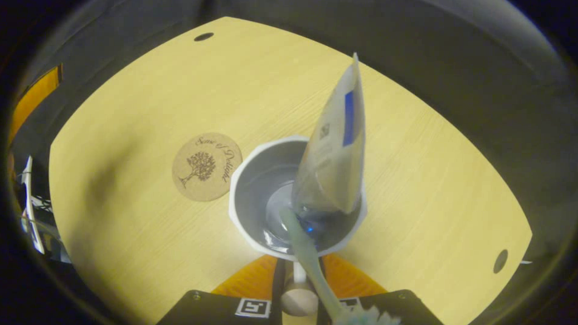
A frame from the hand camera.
Could you estimate how far the white cup @ <241, 182> is from the camera? (in mm) A rough figure will do.
112
Could you estimate how far pixel <390, 111> is from the camera? (in mm) A rough figure will do.
242
Could you estimate how far the desk @ <153, 91> is from the camera? (in mm) A rough figure will do.
260
Could you estimate how far the round cork coaster @ <207, 167> is from the camera? (in mm) A rough figure will do.
200
Could you estimate how far pixel <421, 273> is from the camera? (in mm) A rough figure will do.
146
Could you estimate how far pixel <445, 270> is from the camera? (in mm) A rough figure will do.
142
What's the z-distance of pixel <431, 171> from the camera? (in mm) A rough figure will do.
202
What's the depth to pixel <447, 123>? (in mm) A rough figure will do.
239
